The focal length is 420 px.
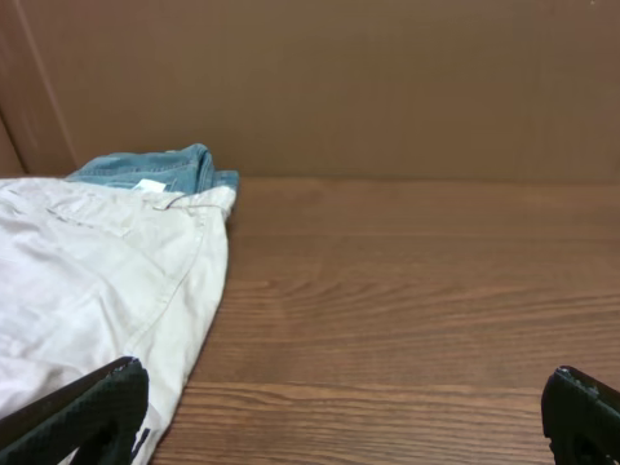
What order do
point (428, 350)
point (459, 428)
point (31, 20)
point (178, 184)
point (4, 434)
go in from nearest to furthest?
point (4, 434) < point (459, 428) < point (428, 350) < point (178, 184) < point (31, 20)

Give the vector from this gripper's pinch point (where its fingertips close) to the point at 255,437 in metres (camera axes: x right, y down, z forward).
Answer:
(-0.043, 0.098, 0.178)

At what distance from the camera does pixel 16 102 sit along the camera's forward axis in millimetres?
654

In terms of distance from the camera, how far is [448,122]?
1.855ft

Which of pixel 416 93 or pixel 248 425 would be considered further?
pixel 416 93

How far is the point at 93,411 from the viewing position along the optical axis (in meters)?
0.080

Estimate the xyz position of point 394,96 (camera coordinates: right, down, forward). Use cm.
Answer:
(11.5, -18.5, 56.0)

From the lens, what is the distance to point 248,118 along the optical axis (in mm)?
606

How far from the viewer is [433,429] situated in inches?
10.53

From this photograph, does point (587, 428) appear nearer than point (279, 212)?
Yes

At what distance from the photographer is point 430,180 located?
0.611 metres

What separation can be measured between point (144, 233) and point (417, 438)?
12.44 inches

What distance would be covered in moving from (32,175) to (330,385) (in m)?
0.649

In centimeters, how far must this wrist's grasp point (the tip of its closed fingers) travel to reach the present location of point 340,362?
23.7

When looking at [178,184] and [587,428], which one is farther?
[178,184]

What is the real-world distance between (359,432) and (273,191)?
385 millimetres

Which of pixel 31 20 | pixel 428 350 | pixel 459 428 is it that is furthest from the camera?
pixel 31 20

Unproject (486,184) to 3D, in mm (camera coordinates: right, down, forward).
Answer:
(257, -71, 589)

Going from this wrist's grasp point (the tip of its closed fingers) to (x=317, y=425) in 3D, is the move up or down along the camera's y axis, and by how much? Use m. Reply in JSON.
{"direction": "down", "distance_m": 0.094}

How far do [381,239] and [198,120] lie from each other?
12.96 inches

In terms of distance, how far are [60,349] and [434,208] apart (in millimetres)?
421

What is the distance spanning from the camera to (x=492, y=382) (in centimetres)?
29.5

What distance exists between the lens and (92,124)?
65.3 cm

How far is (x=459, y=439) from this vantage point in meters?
0.260

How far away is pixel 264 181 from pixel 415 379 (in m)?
0.400

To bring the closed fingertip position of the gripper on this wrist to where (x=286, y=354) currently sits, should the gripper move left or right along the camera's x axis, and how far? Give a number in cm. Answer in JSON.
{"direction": "left", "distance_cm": 2.6}

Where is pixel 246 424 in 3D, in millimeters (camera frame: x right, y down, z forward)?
(-42, 127, 281)
